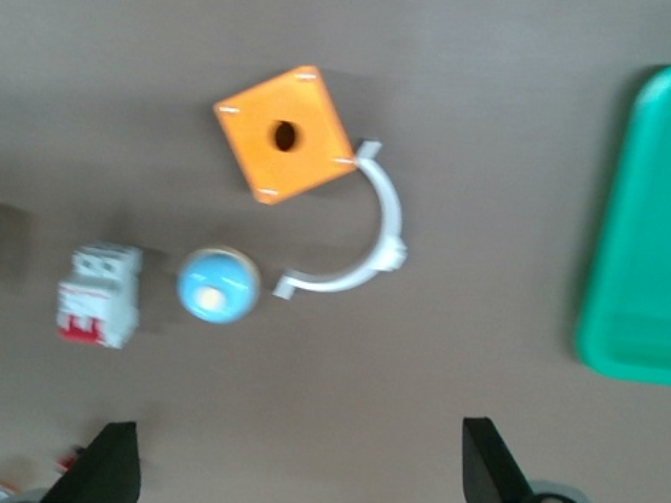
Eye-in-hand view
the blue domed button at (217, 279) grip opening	2.6 inches
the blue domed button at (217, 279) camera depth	17.6 inches
